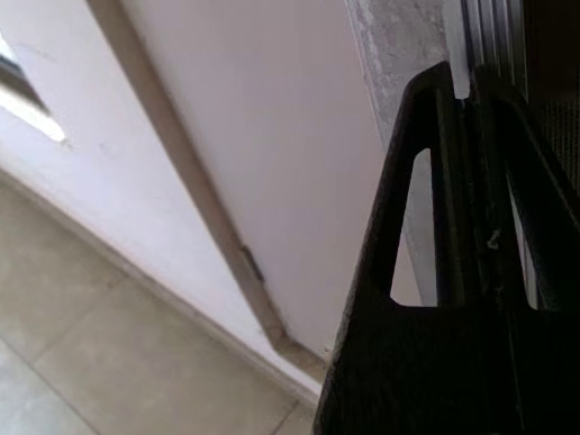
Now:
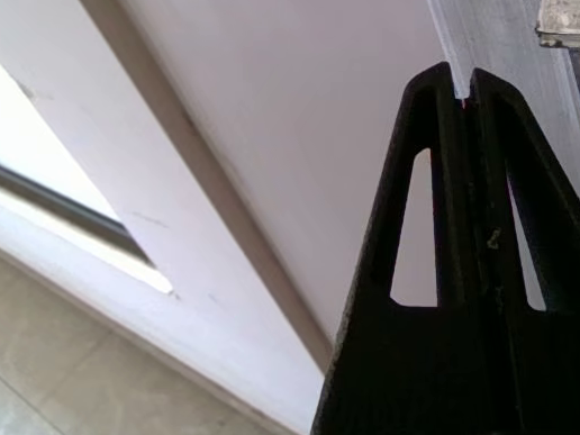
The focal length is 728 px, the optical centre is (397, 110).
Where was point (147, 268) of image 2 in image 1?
[41, 113]
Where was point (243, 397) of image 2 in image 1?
[135, 261]
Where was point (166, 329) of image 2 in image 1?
[60, 185]
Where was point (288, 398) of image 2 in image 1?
[181, 266]
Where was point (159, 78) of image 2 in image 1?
out of view
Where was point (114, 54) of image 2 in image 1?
out of view
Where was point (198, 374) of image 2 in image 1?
[91, 235]
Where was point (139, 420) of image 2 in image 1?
[26, 275]
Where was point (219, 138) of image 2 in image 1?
out of view
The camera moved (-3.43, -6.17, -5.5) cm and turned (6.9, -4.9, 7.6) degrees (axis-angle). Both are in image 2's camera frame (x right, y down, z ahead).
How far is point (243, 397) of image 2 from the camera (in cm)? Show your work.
Same point in image 1: (135, 261)
Lens distortion: small
Without the rotation = (135, 261) rotated by (-6.9, 4.9, -7.6) degrees = (223, 380)
Disparity in x = 223 - 243 = -20 px
Pixels from centre = 223 - 397 = -174 px
Depth = (focal length * move right - pixels from centre * move ahead) / disparity = (728 * (-3.43) - (-174) * (-5.5)) / (-20) = (-2497.04 - 957) / (-20) = -3454.04 / (-20) = 172.7 cm
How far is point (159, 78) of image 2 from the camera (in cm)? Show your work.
Same point in image 1: out of view, so can't triangulate
Estimated depth ≈ 83.4 cm
